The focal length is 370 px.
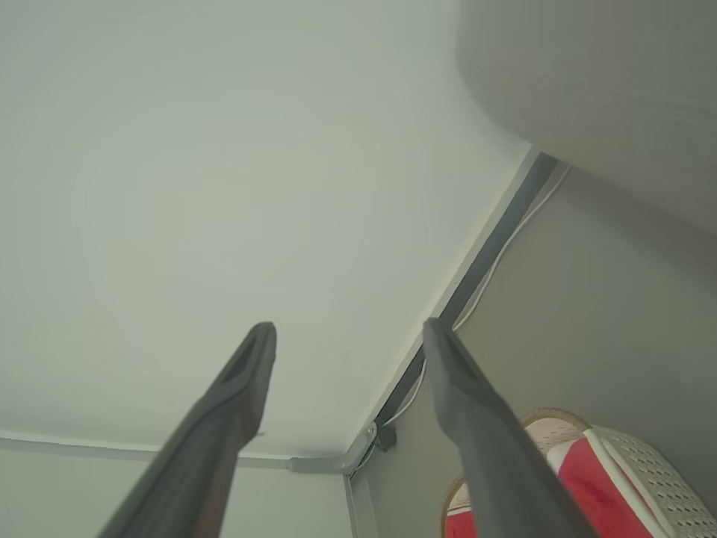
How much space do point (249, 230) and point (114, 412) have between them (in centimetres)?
57.1

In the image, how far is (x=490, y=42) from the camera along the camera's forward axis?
34.0 centimetres

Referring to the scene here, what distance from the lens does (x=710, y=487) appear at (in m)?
0.367

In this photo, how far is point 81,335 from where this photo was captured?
68.3 cm

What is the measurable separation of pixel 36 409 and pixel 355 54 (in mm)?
967

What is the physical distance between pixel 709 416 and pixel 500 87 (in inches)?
16.56

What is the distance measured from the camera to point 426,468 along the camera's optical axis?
32.40 inches

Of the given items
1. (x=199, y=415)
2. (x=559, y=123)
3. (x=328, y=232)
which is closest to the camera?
(x=199, y=415)

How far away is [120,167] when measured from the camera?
55.3 cm

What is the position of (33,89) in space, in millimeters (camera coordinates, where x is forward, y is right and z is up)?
(477, -439, 243)

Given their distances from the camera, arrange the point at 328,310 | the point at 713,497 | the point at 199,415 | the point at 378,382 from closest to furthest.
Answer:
the point at 199,415
the point at 713,497
the point at 328,310
the point at 378,382

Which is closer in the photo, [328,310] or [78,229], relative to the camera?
[78,229]

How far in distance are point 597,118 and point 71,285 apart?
0.783 metres

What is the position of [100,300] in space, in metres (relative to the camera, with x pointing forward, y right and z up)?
(0.656, -0.483, -0.057)

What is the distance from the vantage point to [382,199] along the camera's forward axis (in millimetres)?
680

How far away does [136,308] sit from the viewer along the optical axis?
0.681 meters

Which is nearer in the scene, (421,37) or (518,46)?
(518,46)

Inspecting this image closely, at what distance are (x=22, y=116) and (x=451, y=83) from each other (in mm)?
627

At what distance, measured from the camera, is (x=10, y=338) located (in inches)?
25.65

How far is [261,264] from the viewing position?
27.29 inches

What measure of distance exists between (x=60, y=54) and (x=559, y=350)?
32.79 inches

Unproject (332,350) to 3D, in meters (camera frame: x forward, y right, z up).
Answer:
(0.850, -0.063, -0.191)

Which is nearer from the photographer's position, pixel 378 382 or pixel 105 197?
pixel 105 197
